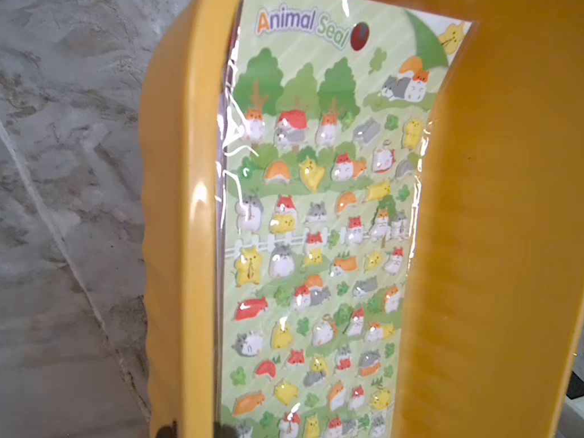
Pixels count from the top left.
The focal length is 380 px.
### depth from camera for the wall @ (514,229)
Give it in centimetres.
16.8 centimetres

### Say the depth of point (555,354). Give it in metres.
0.164 metres

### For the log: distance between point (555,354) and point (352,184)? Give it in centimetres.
9.2 centimetres

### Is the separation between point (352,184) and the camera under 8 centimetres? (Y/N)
N

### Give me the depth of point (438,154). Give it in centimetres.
17.8 centimetres

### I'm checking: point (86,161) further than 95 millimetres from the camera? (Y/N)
Y

